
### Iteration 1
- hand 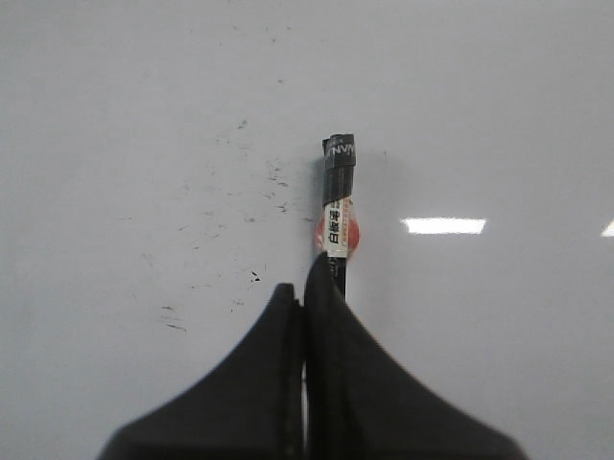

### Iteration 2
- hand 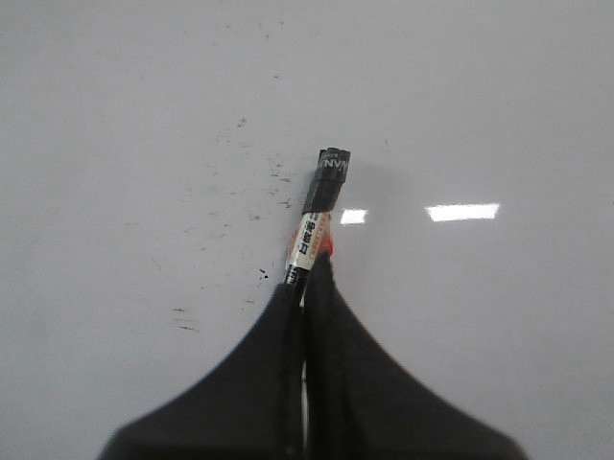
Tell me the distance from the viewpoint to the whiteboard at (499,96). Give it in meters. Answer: 0.331m
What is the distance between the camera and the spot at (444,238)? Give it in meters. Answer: 0.324m
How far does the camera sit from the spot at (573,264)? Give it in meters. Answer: 0.324m
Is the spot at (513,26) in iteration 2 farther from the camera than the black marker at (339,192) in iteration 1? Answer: Yes
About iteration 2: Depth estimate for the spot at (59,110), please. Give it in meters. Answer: 0.333m
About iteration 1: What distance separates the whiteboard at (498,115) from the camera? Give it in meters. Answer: 0.335m
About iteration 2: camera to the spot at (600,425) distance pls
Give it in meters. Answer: 0.316m
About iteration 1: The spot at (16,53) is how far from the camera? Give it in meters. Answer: 0.333m
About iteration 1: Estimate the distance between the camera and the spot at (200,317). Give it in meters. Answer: 0.319m
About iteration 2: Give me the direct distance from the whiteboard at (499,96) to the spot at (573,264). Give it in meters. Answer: 0.127m
